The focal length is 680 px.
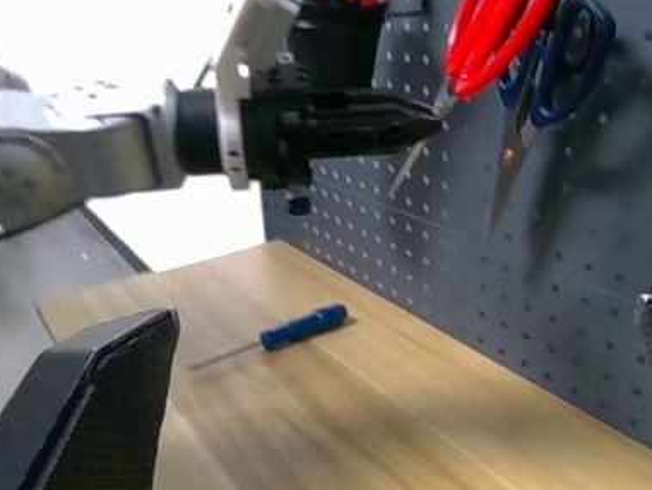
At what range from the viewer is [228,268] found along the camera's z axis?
2.556ft

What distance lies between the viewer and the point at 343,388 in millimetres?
534

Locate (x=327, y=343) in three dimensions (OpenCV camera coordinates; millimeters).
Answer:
(2, 89, 603)

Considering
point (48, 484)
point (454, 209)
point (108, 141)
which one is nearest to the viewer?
point (48, 484)

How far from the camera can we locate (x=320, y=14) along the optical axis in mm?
499

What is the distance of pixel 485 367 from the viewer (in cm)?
54.3

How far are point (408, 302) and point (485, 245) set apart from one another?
137 millimetres

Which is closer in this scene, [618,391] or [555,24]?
[555,24]

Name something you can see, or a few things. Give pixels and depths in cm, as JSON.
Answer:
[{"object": "small blue-handled screwdriver", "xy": [278, 338], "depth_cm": 59.8}]

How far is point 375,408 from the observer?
1.645 ft

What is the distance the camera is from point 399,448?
0.455m

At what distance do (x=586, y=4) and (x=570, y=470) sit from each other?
28.0cm

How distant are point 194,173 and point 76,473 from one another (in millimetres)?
340

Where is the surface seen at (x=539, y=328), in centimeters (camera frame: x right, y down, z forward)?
(15.8, 6.2, 48.9)

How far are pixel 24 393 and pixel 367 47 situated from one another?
48.0cm

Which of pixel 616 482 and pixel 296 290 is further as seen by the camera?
pixel 296 290

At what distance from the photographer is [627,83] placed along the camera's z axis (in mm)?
375

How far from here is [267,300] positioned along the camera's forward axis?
69.2cm
